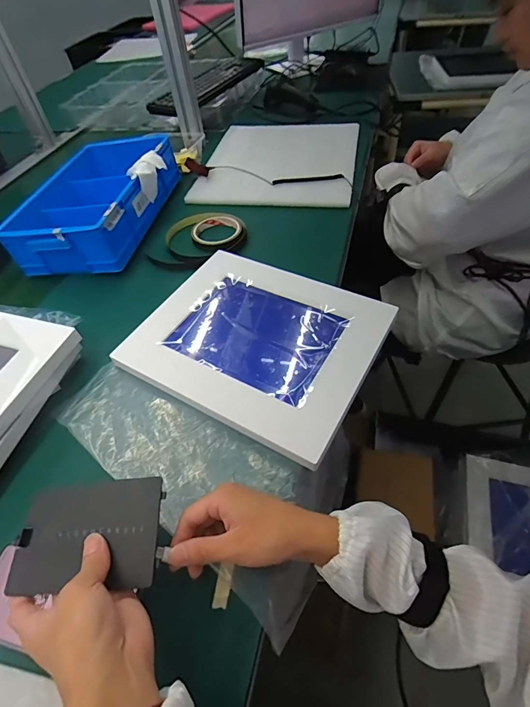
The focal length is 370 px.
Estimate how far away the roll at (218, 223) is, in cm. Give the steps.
Edge pixels: (190, 235), (246, 228)
True size ≈ 10.1 cm
Size in pixels = √((246 − 190)² + (235 − 228)²) = 56 px
Distance from the camera = focal length × true size ÷ size in pixels = 370 × 10.1 ÷ 56 = 66.7 cm
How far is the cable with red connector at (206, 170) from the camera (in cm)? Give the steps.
Edge pixels: (183, 161), (345, 178)
True size ≈ 34.1 cm
Size in pixels = √((345 − 183)² + (178 − 161)²) = 163 px
Distance from the camera = focal length × true size ÷ size in pixels = 370 × 34.1 ÷ 163 = 77.4 cm
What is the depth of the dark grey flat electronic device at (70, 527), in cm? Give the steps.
Edge pixels: (16, 548), (157, 547)
True size ≈ 11.8 cm
Size in pixels = √((157 − 16)² + (548 − 547)²) = 141 px
Distance from the camera = focal length × true size ÷ size in pixels = 370 × 11.8 ÷ 141 = 31.0 cm
